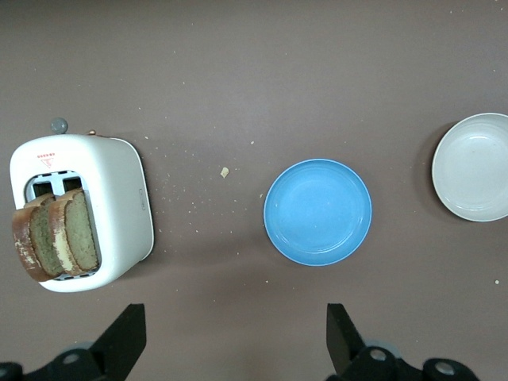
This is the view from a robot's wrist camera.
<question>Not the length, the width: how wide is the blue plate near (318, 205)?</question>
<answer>~19.7 cm</answer>
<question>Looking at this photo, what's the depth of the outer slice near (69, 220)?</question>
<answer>~37.6 cm</answer>
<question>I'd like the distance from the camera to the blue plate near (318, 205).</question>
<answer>~57.8 cm</answer>
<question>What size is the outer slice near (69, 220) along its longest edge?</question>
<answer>~10.2 cm</answer>
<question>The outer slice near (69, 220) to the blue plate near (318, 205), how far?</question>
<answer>~40.2 cm</answer>
